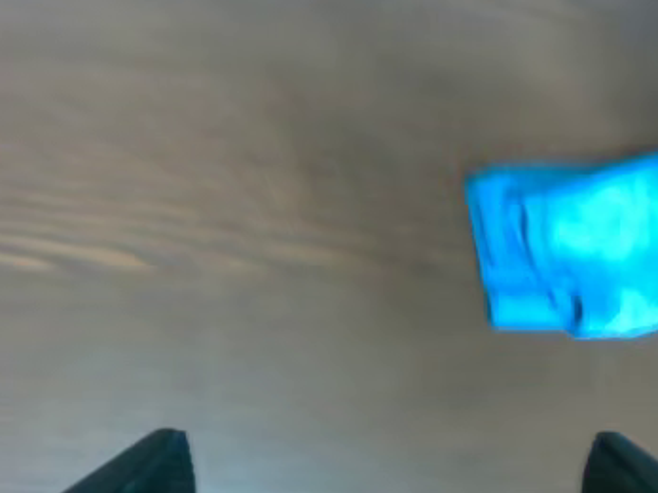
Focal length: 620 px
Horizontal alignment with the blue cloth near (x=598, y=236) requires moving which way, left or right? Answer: Right for the blue cloth near (x=598, y=236).
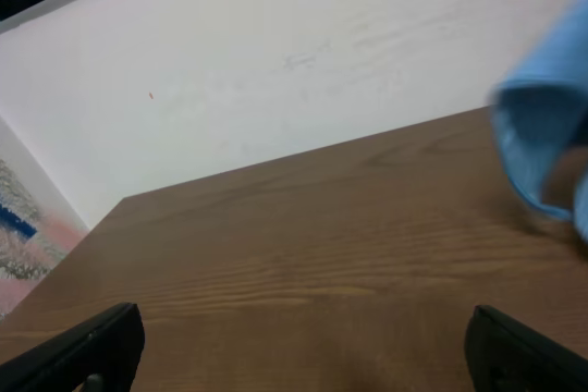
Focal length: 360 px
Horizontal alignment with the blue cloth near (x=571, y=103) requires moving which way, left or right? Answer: Right for the blue cloth near (x=571, y=103).
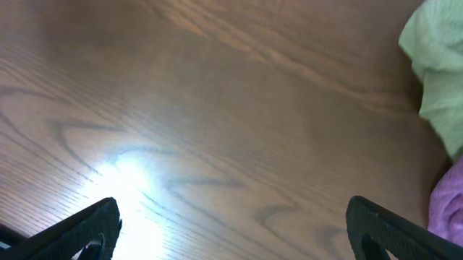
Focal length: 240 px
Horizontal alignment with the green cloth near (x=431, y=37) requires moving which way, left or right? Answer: Right for the green cloth near (x=431, y=37).
